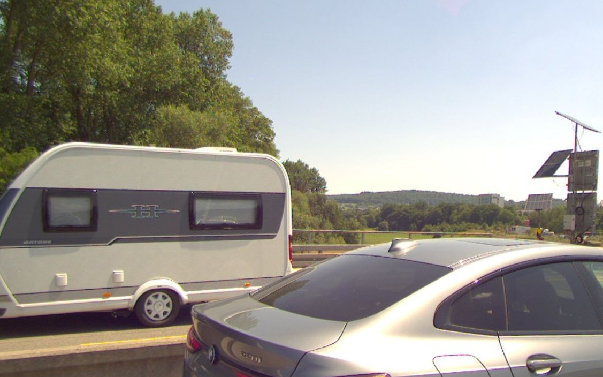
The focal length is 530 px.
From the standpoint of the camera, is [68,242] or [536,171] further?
[536,171]

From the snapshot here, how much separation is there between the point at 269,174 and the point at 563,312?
6068 mm

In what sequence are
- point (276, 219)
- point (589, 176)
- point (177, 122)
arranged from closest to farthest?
point (276, 219)
point (589, 176)
point (177, 122)

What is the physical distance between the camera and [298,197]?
28.8 ft

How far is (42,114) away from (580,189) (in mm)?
45152

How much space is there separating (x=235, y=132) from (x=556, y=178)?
47083mm

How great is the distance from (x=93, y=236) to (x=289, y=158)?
125 inches

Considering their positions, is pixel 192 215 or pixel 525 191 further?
pixel 525 191

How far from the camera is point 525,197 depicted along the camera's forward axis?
1000 inches

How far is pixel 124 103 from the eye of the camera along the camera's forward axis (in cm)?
4837

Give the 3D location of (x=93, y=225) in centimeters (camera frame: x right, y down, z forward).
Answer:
(-282, 50, 729)

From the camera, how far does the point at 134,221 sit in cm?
748

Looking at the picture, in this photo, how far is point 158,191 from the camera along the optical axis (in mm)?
7646

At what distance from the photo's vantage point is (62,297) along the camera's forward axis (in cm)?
700

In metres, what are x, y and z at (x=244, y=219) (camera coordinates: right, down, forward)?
(-0.90, 0.49, 8.44)

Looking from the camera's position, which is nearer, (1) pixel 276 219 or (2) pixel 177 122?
(1) pixel 276 219

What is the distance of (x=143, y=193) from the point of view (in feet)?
24.9

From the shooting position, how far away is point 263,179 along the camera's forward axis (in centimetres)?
843

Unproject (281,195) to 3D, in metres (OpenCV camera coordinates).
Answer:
(-0.32, 0.11, 8.58)

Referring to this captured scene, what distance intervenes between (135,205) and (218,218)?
1.26 m

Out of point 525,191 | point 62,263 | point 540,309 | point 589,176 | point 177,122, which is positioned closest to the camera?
point 540,309

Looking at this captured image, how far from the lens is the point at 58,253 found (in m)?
7.03

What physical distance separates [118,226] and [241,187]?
188cm
